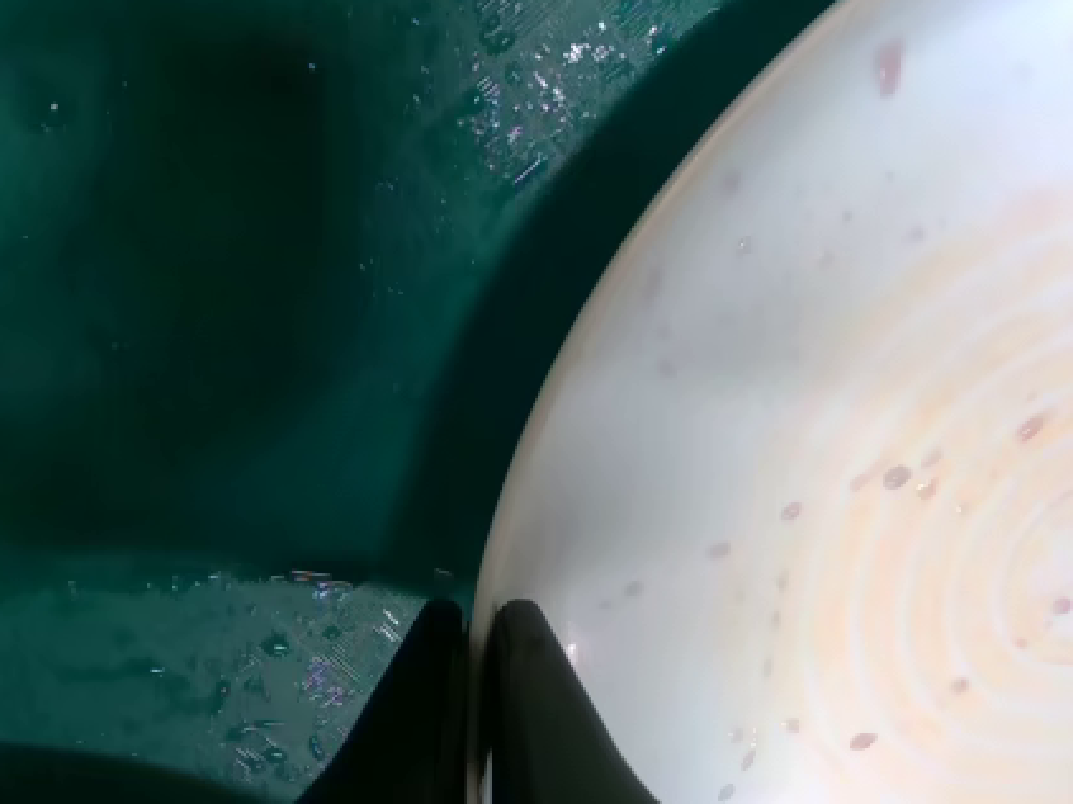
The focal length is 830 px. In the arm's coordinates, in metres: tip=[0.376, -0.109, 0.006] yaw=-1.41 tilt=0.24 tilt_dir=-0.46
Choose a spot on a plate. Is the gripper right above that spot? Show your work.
Plate: pixel (932, 399)
Going straight down, the gripper lands at: (461, 591)
Offset right in the image ≈ 0.061 m
Offset up in the image ≈ 0.025 m
Image right, in the arm's axes = (cos(yaw), sin(yaw)) = (cos(-1.41), sin(-1.41)) = (0.160, -0.987)
Image up, in the arm's axes = (-sin(yaw), cos(yaw)) = (0.987, 0.160)
Move = offset right × image right + offset up × image up = 0.061 × (0.160, -0.987) + 0.025 × (0.987, 0.160) = (0.034, -0.056) m
Goal = tip + move = (0.376, -0.109) + (0.034, -0.056) = (0.410, -0.165) m
Distance to move = √(0.034² + (-0.056)²) = 0.066 m
Lined up (within 0.02 m)? 0.066 ≥ 0.02, so no
